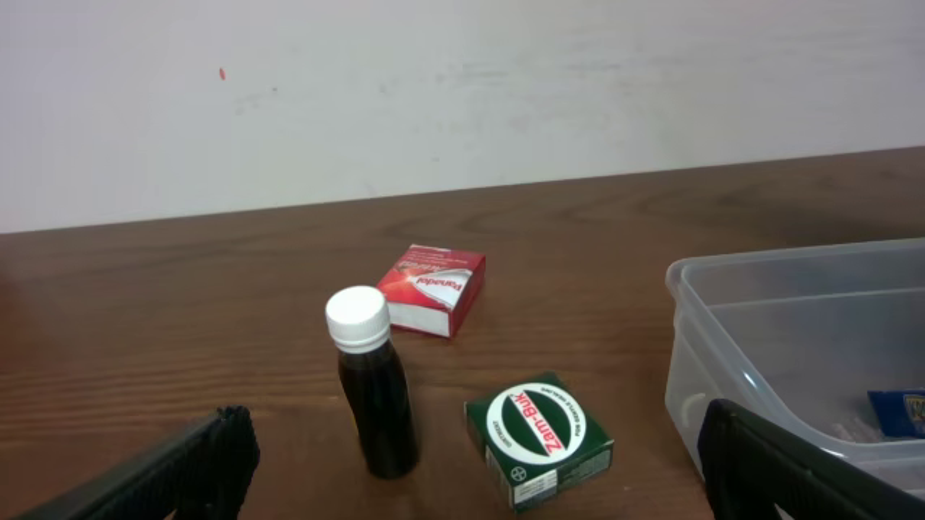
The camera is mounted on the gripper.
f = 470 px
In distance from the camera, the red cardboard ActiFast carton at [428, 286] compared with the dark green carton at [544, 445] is farther.
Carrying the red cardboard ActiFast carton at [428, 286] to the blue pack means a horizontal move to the right in the frame.
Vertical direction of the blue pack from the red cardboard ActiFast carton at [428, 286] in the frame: down
